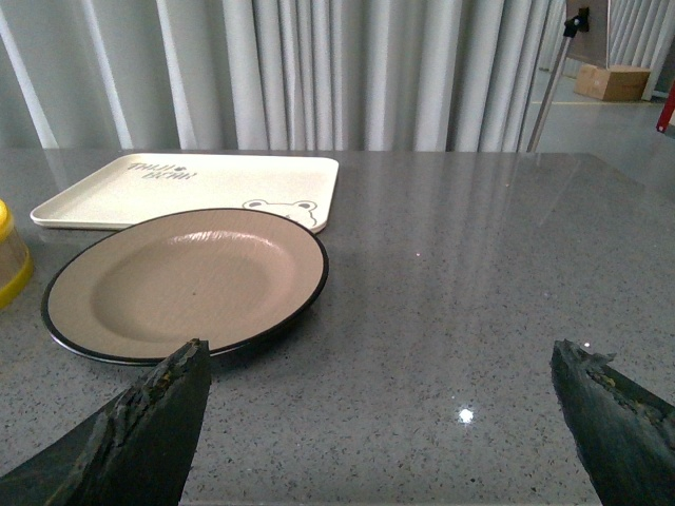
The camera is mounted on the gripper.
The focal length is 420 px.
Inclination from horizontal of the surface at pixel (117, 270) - 34°
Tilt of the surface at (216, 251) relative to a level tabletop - 18°
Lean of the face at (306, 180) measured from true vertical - 89°
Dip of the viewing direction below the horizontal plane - 30°
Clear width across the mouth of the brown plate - 8.0 inches
